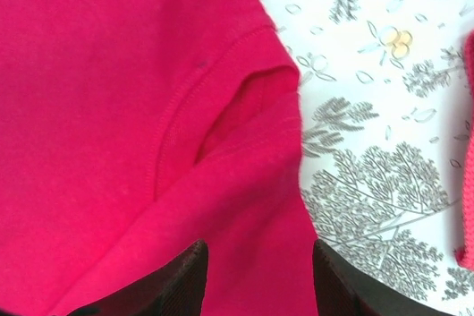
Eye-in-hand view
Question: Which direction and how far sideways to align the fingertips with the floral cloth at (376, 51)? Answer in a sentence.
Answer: Compared with the fingertips, the floral cloth at (376, 51) sits off to the side by 0.059 m right.

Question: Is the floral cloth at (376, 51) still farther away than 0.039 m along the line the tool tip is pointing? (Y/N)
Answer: Y.

